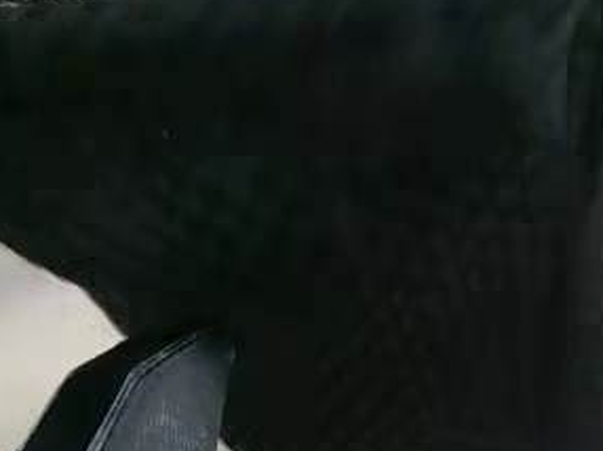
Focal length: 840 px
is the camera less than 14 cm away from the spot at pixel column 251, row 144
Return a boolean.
true

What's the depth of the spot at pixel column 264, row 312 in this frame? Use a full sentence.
In camera coordinates, the spot at pixel column 264, row 312 has a depth of 9.8 cm.

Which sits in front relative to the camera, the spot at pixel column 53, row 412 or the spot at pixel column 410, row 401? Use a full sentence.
Between the spot at pixel column 53, row 412 and the spot at pixel column 410, row 401, the one that comes first in depth is the spot at pixel column 53, row 412.

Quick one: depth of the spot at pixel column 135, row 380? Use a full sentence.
In camera coordinates, the spot at pixel column 135, row 380 has a depth of 7.8 cm.

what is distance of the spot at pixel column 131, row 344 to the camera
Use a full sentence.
From where the picture was taken, the spot at pixel column 131, row 344 is about 8.7 cm away.

